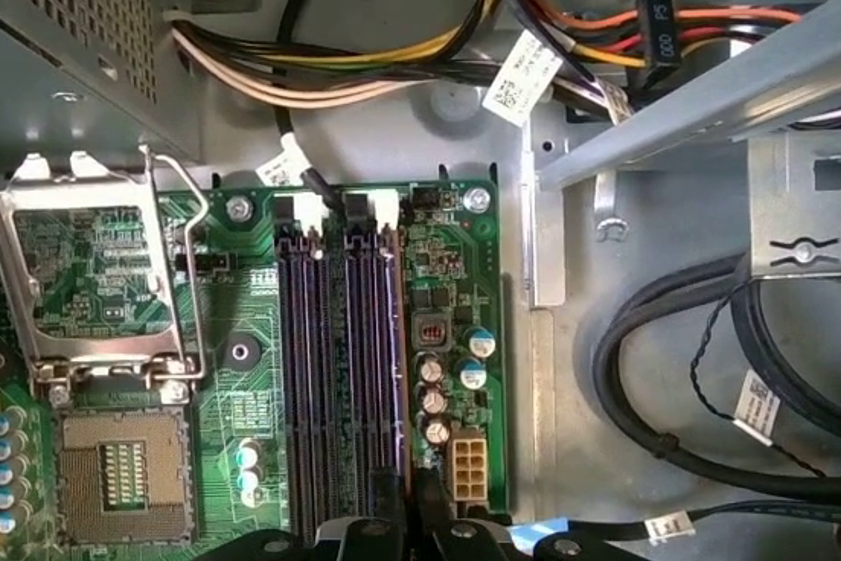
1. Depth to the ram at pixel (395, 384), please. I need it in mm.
174
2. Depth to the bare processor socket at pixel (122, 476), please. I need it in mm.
184
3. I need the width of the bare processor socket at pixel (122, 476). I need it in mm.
39
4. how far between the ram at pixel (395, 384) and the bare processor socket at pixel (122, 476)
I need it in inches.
3.5
